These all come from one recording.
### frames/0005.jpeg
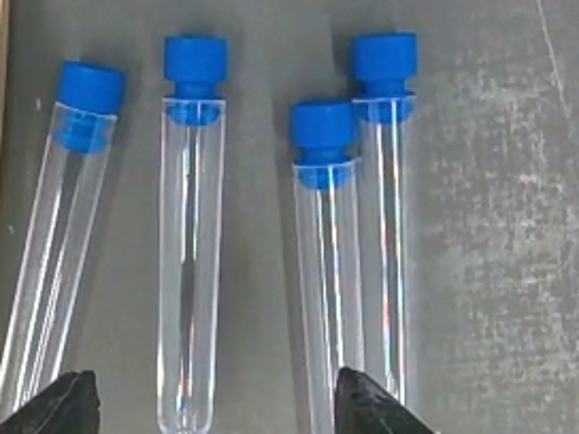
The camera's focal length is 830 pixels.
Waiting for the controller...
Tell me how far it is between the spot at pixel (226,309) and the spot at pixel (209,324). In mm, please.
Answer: 5 mm
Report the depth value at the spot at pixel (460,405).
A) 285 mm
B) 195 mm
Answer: B)
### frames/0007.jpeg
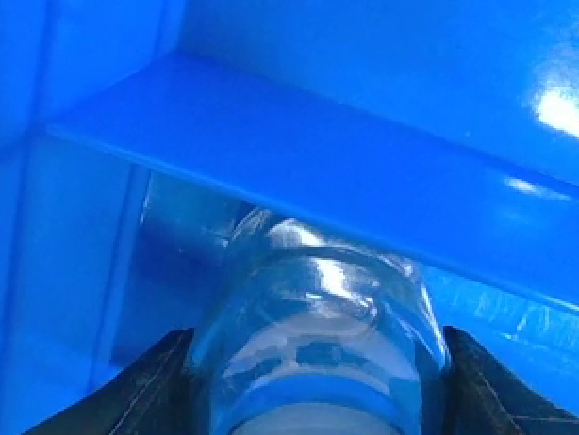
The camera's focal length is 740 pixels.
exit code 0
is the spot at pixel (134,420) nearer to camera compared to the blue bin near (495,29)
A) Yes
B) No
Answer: A)
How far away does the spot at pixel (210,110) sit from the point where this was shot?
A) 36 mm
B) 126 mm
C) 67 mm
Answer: B)
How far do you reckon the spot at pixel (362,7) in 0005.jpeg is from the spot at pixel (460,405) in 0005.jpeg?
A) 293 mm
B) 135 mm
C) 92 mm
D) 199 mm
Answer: C)
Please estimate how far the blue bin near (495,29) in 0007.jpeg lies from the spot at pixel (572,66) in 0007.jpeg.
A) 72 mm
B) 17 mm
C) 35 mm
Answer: B)
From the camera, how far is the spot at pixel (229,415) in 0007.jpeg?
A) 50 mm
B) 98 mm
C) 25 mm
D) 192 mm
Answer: B)
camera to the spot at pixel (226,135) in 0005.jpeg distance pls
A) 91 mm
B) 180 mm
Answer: B)
